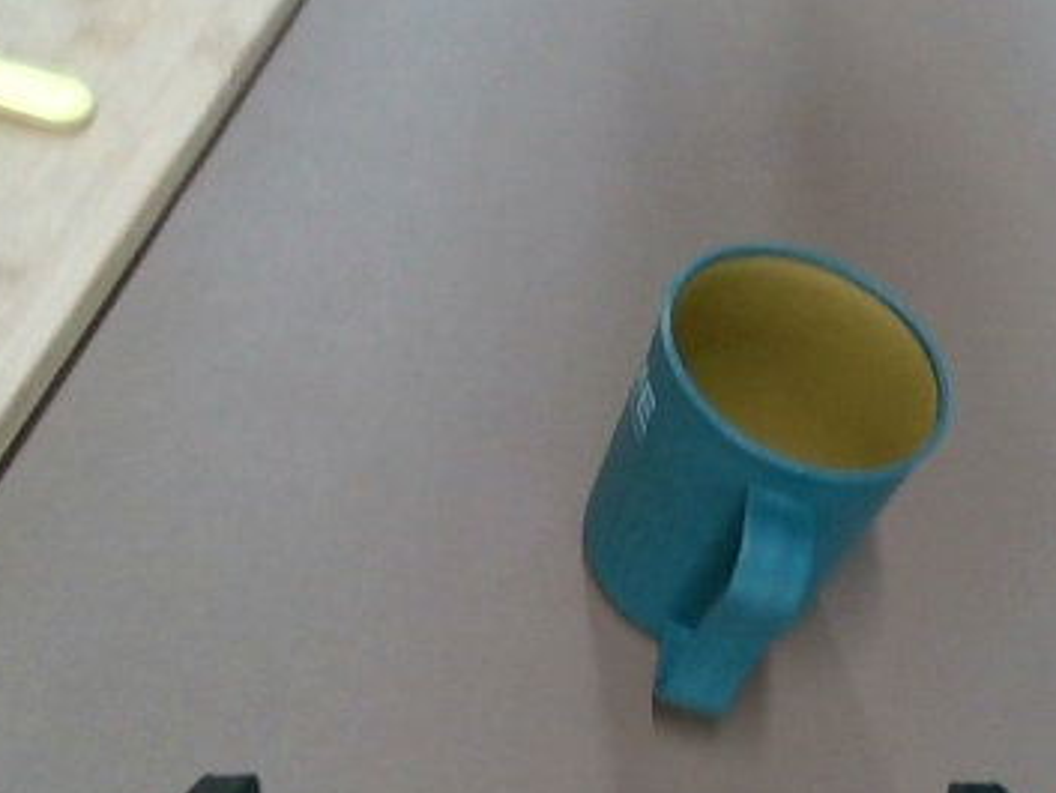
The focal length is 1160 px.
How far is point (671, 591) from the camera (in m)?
0.314
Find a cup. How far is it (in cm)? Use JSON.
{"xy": [788, 390], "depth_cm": 34.0}
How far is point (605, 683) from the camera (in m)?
0.327
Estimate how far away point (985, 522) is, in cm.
41.9
